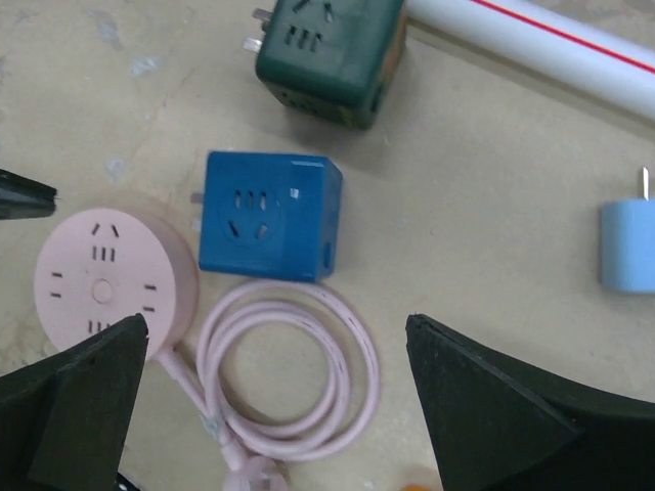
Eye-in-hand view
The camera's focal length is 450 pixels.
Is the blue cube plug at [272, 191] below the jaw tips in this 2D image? no
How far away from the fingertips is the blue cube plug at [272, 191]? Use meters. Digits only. 0.079
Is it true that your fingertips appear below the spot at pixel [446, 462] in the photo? no
